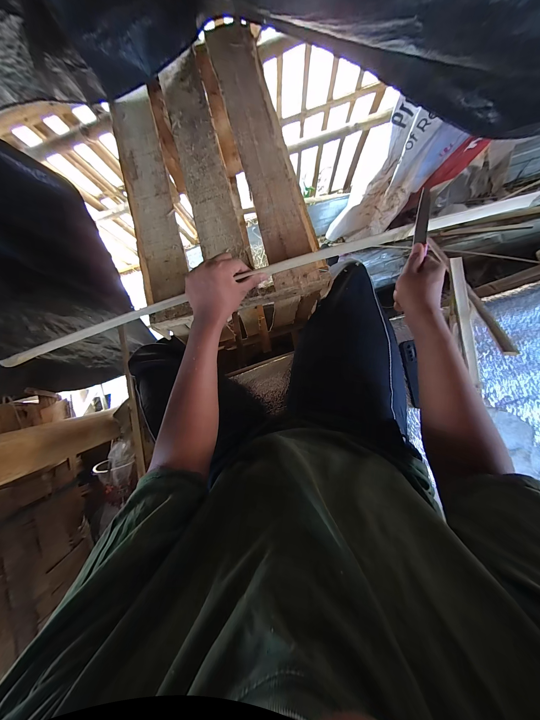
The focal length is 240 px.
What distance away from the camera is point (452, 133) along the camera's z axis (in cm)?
65.7

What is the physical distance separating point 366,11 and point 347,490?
66.2cm

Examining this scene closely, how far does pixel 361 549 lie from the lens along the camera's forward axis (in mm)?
200

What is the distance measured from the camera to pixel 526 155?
1069mm

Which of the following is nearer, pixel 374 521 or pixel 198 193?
pixel 374 521

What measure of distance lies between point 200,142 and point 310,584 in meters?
0.706

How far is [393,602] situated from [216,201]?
605mm

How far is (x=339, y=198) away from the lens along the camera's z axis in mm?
1100

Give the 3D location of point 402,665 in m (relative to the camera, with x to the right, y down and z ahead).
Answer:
(0.076, 0.175, 0.136)

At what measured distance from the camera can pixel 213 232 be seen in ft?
1.529

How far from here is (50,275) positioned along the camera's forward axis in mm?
716

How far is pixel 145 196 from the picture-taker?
1.587 ft

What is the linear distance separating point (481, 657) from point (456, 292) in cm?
59.2

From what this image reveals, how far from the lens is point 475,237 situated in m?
0.997

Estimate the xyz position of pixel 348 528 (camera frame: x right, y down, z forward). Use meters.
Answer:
(0.073, 0.157, 0.222)

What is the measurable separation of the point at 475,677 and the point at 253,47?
3.104 feet

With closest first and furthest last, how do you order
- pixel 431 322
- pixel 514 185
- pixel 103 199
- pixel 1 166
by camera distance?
pixel 431 322, pixel 1 166, pixel 103 199, pixel 514 185

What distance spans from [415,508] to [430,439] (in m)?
0.143

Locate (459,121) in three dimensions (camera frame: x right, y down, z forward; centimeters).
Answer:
(49.2, -61.8, 61.7)

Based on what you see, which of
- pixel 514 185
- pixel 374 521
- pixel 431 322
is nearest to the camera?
pixel 374 521

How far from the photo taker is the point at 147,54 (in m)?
0.473

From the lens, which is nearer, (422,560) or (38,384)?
(422,560)

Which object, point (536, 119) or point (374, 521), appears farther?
point (536, 119)
